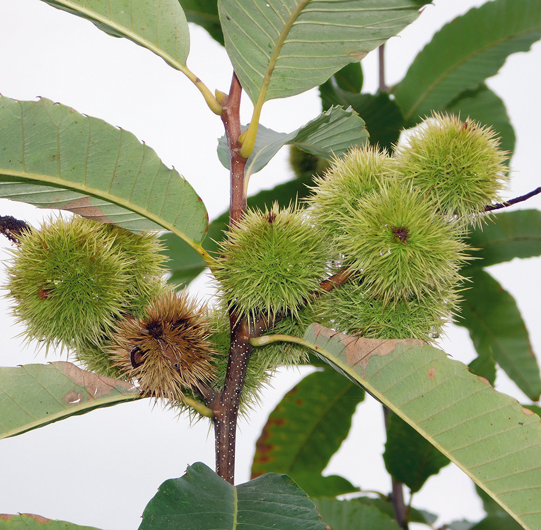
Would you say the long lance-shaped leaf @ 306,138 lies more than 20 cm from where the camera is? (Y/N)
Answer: Y
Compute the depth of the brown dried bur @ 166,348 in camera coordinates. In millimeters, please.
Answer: 421
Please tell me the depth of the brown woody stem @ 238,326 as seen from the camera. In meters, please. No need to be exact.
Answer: 0.43
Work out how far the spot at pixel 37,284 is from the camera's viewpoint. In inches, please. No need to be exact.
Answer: 17
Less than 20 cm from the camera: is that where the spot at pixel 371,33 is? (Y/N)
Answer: N
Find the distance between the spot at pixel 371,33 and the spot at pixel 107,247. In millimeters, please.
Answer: 171
